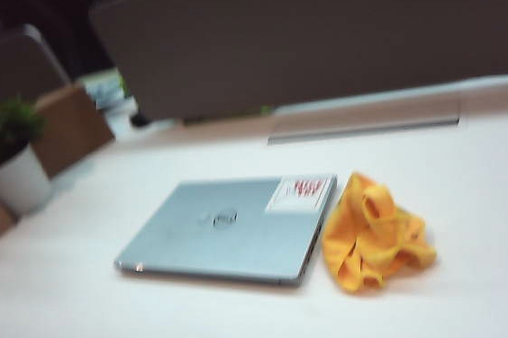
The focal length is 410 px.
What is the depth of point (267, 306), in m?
0.521
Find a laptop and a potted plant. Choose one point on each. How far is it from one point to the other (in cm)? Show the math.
Laptop: at (245, 229), depth ≈ 62.8 cm
Potted plant: at (9, 175), depth ≈ 89.9 cm
Difference in the image plane ≈ 53.8 cm
Depth difference = 89.9 − 62.8 = 27.1 cm
Total distance = √(difference in the image plane² + depth difference²) = √(53.8² + 27.1²) = 60.2 cm
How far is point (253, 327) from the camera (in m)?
0.501
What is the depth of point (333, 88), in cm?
89.0
